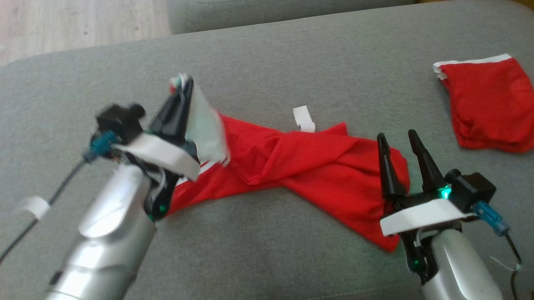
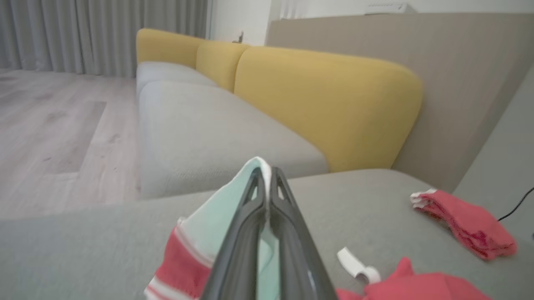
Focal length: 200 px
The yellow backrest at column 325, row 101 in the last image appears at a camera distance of seventy-seven centimetres.
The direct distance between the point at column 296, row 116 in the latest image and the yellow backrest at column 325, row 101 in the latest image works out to seventeen centimetres.
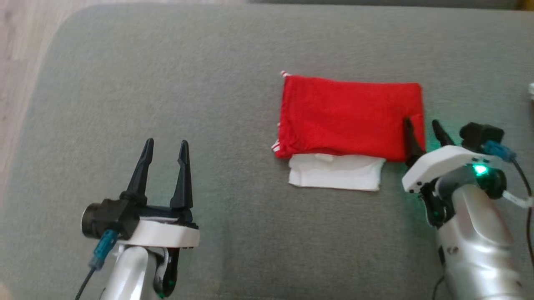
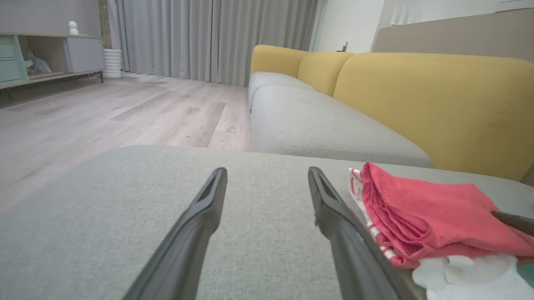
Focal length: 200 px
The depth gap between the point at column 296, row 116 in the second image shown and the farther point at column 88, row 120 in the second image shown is forty-four centimetres.
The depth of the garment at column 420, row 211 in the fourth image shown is twenty-two centimetres.
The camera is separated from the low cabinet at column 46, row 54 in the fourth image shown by one hundred seventy-three centimetres.
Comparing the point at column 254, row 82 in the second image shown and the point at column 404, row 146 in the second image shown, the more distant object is the point at column 254, row 82 in the second image shown.
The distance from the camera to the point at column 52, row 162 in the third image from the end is ninety centimetres.
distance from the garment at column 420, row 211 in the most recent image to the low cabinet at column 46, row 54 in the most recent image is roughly two hundred eighty-five centimetres
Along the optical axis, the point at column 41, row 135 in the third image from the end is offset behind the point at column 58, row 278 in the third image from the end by eighty-nine centimetres.
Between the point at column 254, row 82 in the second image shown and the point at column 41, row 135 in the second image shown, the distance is one hundred twenty-four centimetres.
